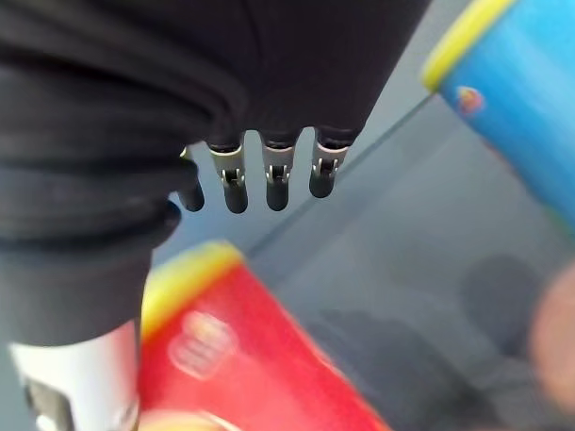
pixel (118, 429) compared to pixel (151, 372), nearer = pixel (118, 429)
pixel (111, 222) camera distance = 5.8 centimetres
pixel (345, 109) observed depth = 8.8 centimetres
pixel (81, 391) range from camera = 7.5 centimetres
